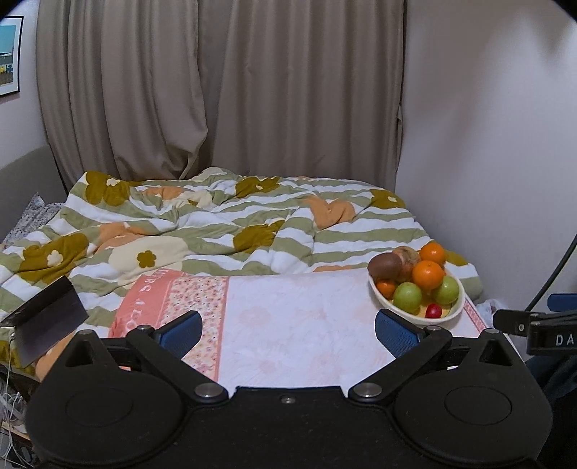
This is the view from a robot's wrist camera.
Depth estimate for point (x=494, y=249), please. Tell me briefly. Point (x=494, y=249) sits about 79.0 cm away.
Which lies at the greater depth: point (x=456, y=242) or point (x=84, y=320)? Tell me briefly. Point (x=456, y=242), by depth.
Measure the straight-line distance from point (x=456, y=242) to point (x=480, y=311). Tell me briefly. About 35.2 cm, straight-line.
State how much farther from the camera point (x=388, y=232) is than point (x=480, y=311). Tell me briefly. Something like 21.7 cm.
Report the depth value at point (x=375, y=366). Tell me briefly. 35.7 cm.
In this photo, does point (x=342, y=213) lie less than 40 cm from the point the shot was taken from? (yes/no) No.
distance from point (x=342, y=213) to point (x=388, y=232)? Tell me briefly. I'd say 20.9 cm.
If you measured straight from point (x=494, y=249) to point (x=375, y=366) with a ruler, what would you get? Tell me briefly. roughly 79.1 cm
